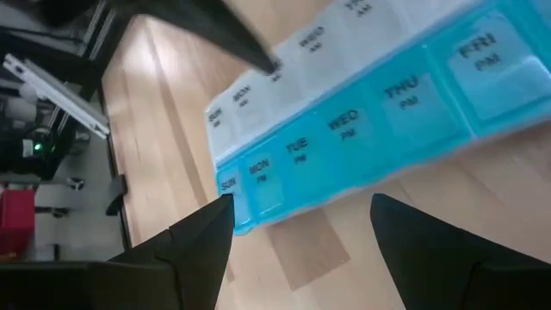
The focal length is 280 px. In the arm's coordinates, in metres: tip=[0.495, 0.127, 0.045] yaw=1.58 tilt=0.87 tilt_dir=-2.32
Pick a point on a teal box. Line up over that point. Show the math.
Teal box: pixel (502, 76)
Where the gripper would land: (328, 205)
Error right in the picture ≈ 0.065 m
Error up in the picture ≈ 0.041 m
Picture right, in the arm's axes = (cos(yaw), sin(yaw)) = (cos(1.58), sin(1.58)) = (-0.009, 1.000)
Picture up, in the arm's axes = (-sin(yaw), cos(yaw)) = (-1.000, -0.009)
Move = error right × picture right + error up × picture up = 0.065 × (-0.009, 1.000) + 0.041 × (-1.000, -0.009) = (-0.042, 0.065) m
Target = tip + move = (0.495, 0.127) + (-0.042, 0.065) = (0.453, 0.192) m
Distance to move = √((-0.042)² + 0.065²) = 0.077 m
Lined up to begin with (within 0.02 m)? 0.077 ≥ 0.02, so no
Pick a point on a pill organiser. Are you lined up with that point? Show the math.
Pill organiser: pixel (408, 77)
Where the gripper would land: (328, 205)
Error right in the picture ≈ 0.037 m
Error up in the picture ≈ 0.049 m
Picture right, in the arm's axes = (cos(yaw), sin(yaw)) = (cos(1.58), sin(1.58)) = (-0.009, 1.000)
Picture up, in the arm's axes = (-sin(yaw), cos(yaw)) = (-1.000, -0.009)
Move = error right × picture right + error up × picture up = 0.037 × (-0.009, 1.000) + 0.049 × (-1.000, -0.009) = (-0.049, 0.037) m
Target = tip + move = (0.495, 0.127) + (-0.049, 0.037) = (0.446, 0.164) m
Distance to move = √((-0.049)² + 0.037²) = 0.061 m
Lined up (within 0.02 m)? 0.061 ≥ 0.02, so no
